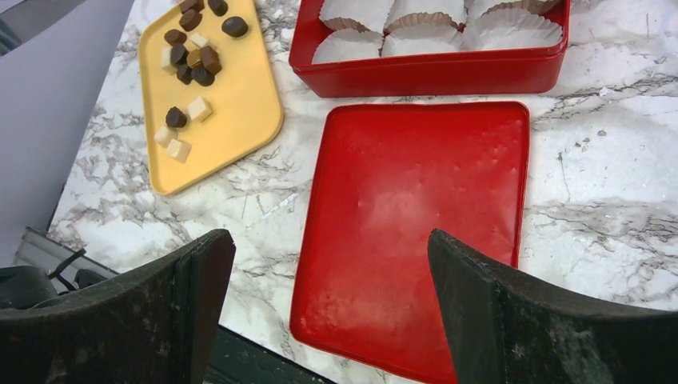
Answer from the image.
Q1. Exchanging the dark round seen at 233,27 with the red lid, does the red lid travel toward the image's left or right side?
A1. left

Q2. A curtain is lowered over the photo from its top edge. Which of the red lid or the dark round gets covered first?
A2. the dark round

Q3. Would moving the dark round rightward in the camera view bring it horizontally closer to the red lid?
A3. yes

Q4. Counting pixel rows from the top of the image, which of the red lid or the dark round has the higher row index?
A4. the red lid

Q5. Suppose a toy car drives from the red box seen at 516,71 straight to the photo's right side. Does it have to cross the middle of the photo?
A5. no

